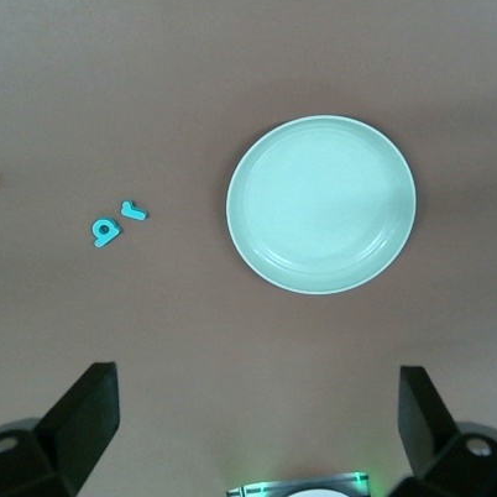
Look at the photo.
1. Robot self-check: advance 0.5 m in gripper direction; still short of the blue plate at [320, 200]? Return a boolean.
False
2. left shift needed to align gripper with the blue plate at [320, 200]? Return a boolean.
False
